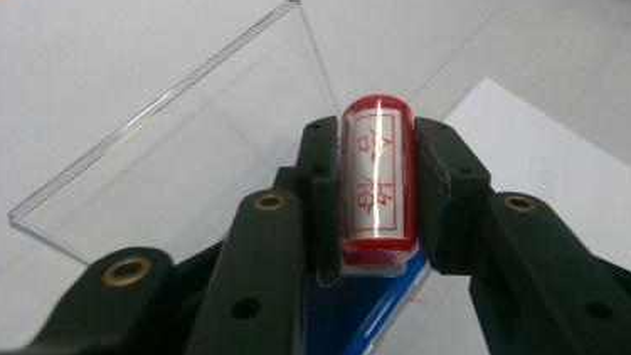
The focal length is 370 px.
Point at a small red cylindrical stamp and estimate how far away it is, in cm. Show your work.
Position in the image: (377, 206)
Edges: (374, 95), (380, 264)
Apparent size = sqrt((380 - 374)**2 + (264 - 95)**2) = 169 px
Real size ~ 5.0 cm
Distance from the camera = focal length * real size / apparent size = 370 * 5.0 / 169 = 10.9 cm
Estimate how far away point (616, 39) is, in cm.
29.0
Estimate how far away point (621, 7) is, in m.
0.308
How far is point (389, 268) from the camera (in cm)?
10.9
